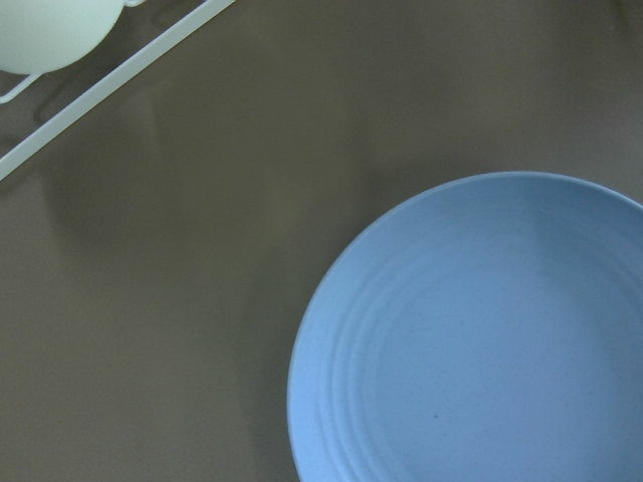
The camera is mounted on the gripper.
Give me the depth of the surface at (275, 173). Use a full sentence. The camera sees the surface at (275, 173) at a depth of 25.7 cm.
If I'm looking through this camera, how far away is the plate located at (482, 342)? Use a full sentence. The camera's distance to the plate located at (482, 342) comes out to 25.0 cm.
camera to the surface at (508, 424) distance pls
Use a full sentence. The distance between the lens and the surface at (508, 424) is 24.9 cm.
